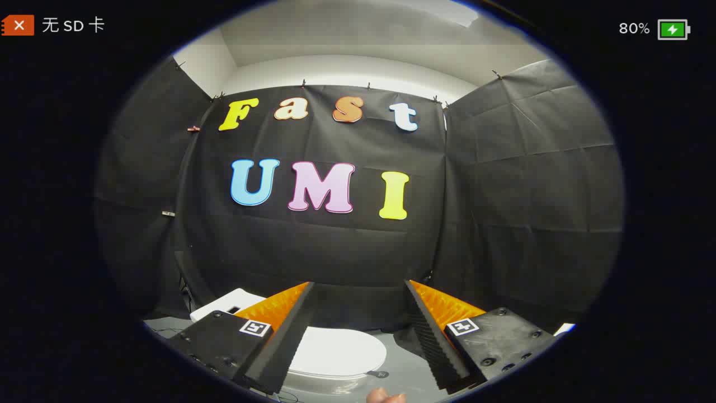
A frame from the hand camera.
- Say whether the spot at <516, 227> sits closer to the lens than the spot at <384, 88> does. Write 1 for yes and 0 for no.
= 1
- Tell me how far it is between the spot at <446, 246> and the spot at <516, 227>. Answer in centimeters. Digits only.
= 49.5
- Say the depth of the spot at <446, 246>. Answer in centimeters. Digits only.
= 102.3
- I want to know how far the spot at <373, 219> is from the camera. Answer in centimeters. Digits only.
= 100.9
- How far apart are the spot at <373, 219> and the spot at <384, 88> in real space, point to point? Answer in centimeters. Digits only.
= 110.2
